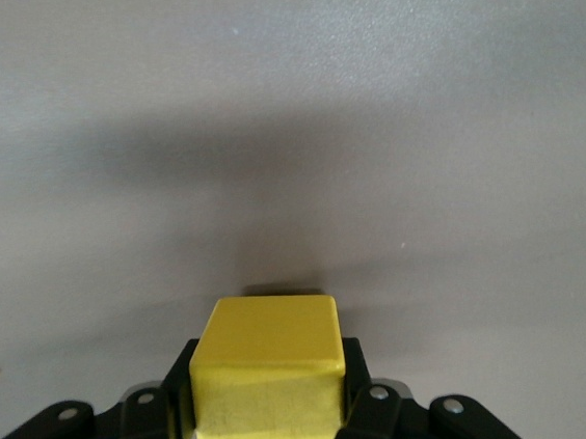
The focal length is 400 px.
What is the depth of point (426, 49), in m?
0.148
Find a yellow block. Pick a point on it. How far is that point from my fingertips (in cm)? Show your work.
Where the fingertips would meet: pixel (273, 357), depth ≈ 16.4 cm
Yellow block: pixel (268, 364), depth ≈ 12.5 cm
Ahead = object depth - fingertip depth = 12.5 - 16.4 = -3.9 cm
Right of the fingertips ≈ 0.1 cm
Down from the fingertips ≈ -1.2 cm
Straight-line distance = sqrt(ahead^2 + right^2 + down^2) = sqrt((-3.9)^2 + 0.1^2 + (-1.2)^2) = 4.1 cm
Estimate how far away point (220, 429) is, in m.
0.129
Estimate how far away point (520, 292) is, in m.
0.178
